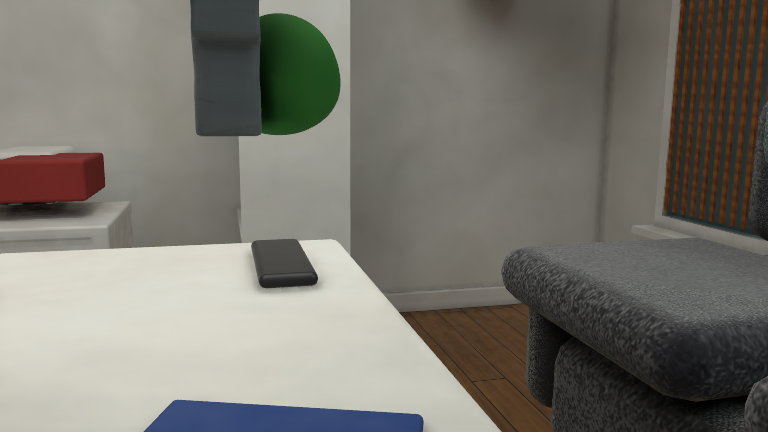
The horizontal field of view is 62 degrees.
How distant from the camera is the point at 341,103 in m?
2.073

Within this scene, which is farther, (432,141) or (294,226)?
(432,141)

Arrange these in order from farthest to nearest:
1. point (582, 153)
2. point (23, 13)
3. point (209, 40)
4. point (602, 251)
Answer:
point (582, 153) > point (23, 13) > point (602, 251) > point (209, 40)

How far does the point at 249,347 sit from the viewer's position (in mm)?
479

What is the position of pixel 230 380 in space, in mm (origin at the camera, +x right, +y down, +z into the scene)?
(-102, 109, 421)

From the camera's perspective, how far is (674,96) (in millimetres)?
2533

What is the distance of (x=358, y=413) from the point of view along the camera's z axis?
36.0cm

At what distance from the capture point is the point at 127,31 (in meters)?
2.527

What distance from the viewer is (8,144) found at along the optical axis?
98.02 inches

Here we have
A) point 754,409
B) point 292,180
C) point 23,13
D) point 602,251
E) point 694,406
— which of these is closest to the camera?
point 754,409

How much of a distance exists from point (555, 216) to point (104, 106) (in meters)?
2.102

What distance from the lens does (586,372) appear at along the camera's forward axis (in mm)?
1227

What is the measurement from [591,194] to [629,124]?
40.1 cm

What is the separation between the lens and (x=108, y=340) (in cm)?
49.1

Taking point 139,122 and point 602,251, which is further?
point 139,122

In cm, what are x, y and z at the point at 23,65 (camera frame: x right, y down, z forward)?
(-139.6, -58.3, 245.7)

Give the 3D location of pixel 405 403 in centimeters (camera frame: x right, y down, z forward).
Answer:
(1.3, 11.5, 39.0)

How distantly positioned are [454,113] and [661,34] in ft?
3.069

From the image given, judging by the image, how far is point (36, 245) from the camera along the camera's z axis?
6.175ft

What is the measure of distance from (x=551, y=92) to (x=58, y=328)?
2.802 metres

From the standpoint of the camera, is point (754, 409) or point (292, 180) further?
point (292, 180)

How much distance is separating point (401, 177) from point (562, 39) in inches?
39.63

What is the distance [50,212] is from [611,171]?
7.986 ft
